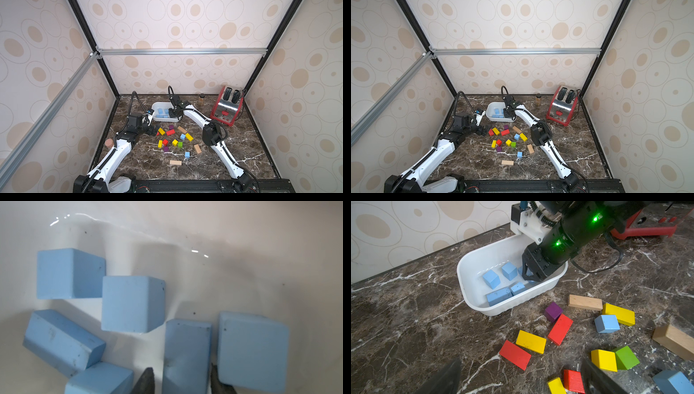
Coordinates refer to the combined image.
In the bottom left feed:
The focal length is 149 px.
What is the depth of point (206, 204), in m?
0.098
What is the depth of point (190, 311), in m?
0.108
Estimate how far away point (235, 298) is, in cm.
10.2
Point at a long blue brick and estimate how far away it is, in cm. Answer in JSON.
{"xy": [185, 354], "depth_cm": 9.5}
